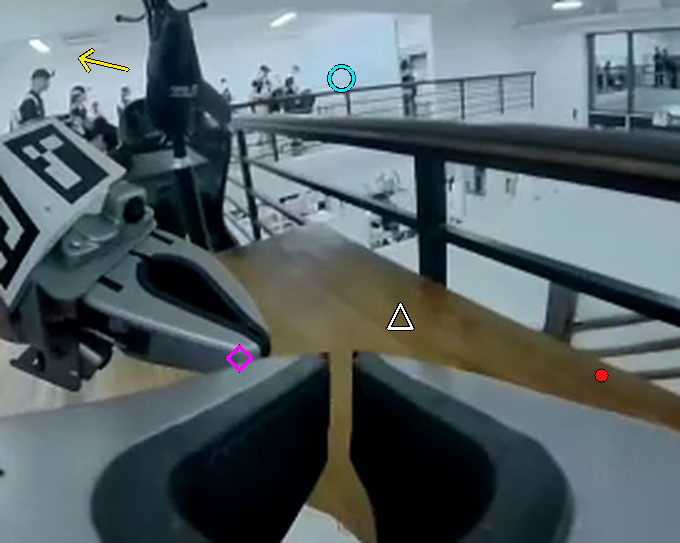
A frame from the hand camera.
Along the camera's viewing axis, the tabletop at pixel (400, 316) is 64.8 centimeters out.
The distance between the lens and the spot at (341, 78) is 558.8 centimeters.
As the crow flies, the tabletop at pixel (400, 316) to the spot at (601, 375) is 31.9 centimeters.
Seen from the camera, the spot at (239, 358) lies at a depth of 21.1 centimeters.
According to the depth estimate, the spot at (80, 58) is 467.3 centimeters from the camera.
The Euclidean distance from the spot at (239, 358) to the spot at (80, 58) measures 698.5 centimeters.
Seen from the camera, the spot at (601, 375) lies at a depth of 45.3 centimeters.
